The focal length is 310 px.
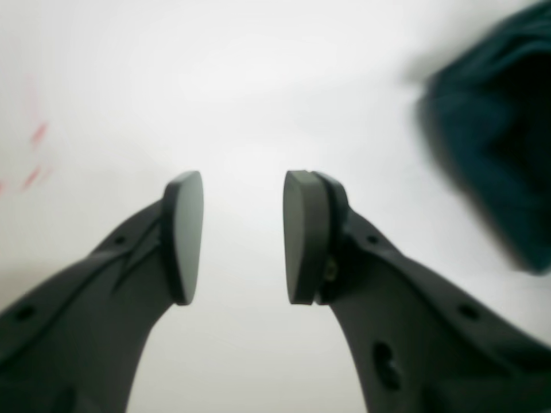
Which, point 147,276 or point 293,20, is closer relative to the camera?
point 147,276

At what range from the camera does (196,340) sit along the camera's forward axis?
22.6cm

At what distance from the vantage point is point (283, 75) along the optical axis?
0.243 meters

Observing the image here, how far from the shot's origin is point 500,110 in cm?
22.9

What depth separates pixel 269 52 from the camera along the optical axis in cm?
24.6

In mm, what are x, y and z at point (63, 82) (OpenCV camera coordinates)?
(-186, -109, 260)

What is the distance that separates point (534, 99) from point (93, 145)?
33.1 centimetres

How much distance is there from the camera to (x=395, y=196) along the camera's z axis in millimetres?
228

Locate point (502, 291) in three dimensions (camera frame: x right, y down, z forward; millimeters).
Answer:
(149, 57, 216)

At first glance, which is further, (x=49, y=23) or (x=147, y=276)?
(x=49, y=23)

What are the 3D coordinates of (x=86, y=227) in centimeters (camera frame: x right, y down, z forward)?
(-15.4, 1.7, 24.2)

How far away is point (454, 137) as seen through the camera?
22.9cm

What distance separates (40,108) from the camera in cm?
25.9

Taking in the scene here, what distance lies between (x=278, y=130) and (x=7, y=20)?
283 millimetres

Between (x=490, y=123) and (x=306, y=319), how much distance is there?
189mm

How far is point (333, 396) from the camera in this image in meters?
0.215

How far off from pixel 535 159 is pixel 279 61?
19.5 cm

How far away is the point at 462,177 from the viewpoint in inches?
8.90

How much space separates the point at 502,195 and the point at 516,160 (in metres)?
0.030

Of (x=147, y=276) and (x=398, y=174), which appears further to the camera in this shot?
(x=398, y=174)
